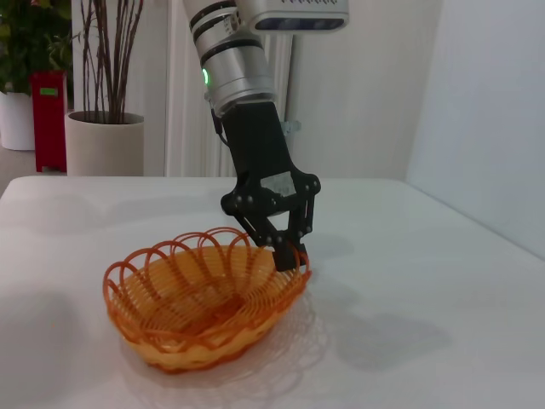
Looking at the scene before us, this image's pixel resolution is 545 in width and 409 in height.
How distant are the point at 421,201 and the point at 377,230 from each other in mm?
169

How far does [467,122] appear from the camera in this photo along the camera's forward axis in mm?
741

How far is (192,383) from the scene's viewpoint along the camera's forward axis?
1.124 feet

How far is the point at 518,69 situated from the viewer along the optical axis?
644mm

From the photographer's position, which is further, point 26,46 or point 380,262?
point 26,46

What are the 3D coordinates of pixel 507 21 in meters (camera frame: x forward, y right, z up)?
(0.663, 0.291, 0.235)

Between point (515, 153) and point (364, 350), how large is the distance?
0.381m

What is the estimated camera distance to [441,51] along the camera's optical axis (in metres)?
0.805

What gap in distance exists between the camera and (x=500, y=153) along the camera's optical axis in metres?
0.674

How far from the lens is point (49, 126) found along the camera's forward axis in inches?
120.32

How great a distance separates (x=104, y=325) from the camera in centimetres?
39.7

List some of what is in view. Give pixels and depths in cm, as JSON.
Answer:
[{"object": "plant pot", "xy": [105, 141], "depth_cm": 220.6}]

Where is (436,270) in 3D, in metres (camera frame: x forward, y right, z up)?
(0.548, 0.167, -0.069)

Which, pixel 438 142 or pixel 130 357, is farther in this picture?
pixel 438 142

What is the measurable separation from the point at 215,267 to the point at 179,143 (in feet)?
5.004

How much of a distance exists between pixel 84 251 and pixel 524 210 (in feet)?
1.658

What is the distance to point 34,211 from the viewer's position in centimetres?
60.6

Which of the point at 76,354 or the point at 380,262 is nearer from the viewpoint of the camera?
the point at 76,354
